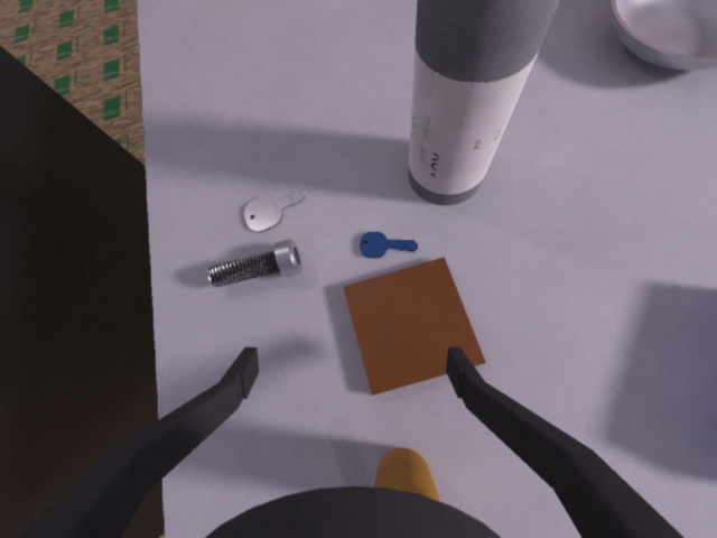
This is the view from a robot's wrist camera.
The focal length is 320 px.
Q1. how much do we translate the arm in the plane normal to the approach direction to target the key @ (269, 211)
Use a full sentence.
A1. Aiming the tool tip at the key @ (269, 211) without moving forward requires 6.3 cm to the left and 5.6 cm up.

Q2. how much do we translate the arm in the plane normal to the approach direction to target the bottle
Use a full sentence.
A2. Aiming the tool tip at the bottle without moving forward requires 4.9 cm to the right and 12.0 cm up.

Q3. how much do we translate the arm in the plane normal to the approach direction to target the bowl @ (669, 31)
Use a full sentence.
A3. Aiming the tool tip at the bowl without moving forward requires 24.7 cm to the right and 18.8 cm up.

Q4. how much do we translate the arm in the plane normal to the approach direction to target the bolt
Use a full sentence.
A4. Aiming the tool tip at the bolt without moving forward requires 6.2 cm to the left and 2.7 cm up.

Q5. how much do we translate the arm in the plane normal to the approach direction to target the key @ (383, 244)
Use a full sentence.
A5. Aiming the tool tip at the key @ (383, 244) without moving forward requires 2.1 cm to the right and 3.7 cm up.

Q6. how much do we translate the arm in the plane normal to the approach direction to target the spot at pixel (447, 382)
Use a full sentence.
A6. Aiming the tool tip at the spot at pixel (447, 382) without moving forward requires 5.6 cm to the right and 3.5 cm down.

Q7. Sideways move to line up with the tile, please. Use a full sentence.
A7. The horizontal offset in the image from the tool tip to the tile is 3.4 cm to the right.

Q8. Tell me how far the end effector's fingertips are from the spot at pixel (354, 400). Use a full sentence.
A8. Measured at the fingertips, my distance to the spot at pixel (354, 400) is 5.4 cm.

